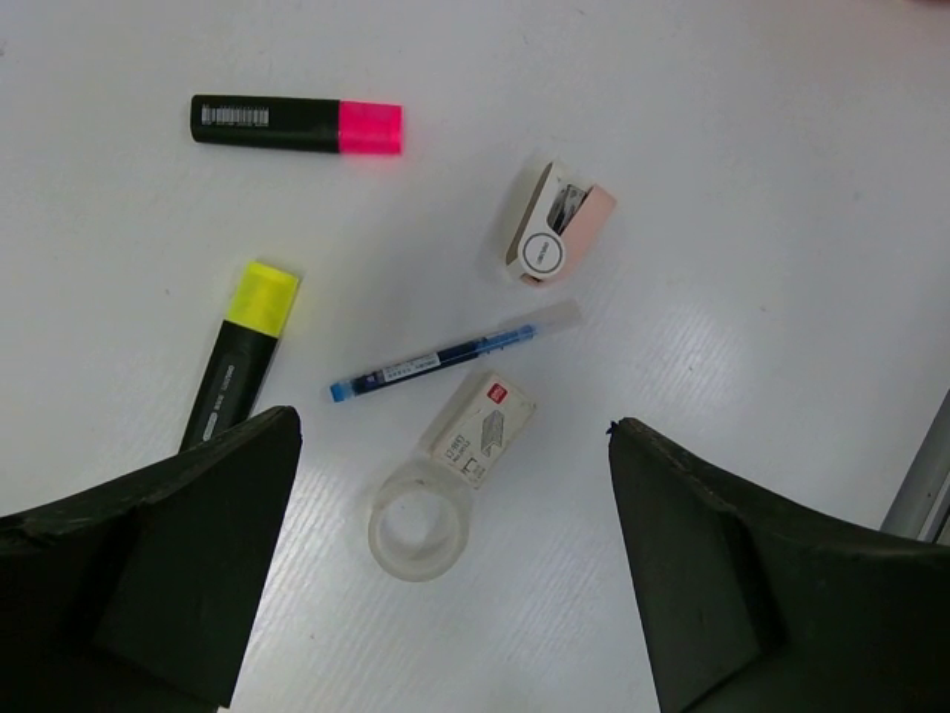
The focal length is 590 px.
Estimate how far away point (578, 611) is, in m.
0.320
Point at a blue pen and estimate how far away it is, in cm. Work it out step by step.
Position in the image: (469, 349)
Opposite edges: (331, 394), (578, 315)
Size in the image = sqrt((578 - 331)**2 + (394 - 315)**2) = 259 px
True size ~ 14.1 cm
Distance from the camera = focal length * true size / size in the image = 590 * 14.1 / 259 = 32.1 cm
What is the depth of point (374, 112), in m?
0.299
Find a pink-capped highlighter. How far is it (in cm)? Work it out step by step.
Position in the image: (264, 122)
Opposite edges: (190, 117), (402, 130)
Size in the image = sqrt((402 - 190)**2 + (130 - 117)**2) = 212 px
True size ~ 10.5 cm
Distance from the camera = focal length * true size / size in the image = 590 * 10.5 / 212 = 29.2 cm
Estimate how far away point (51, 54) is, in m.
0.288
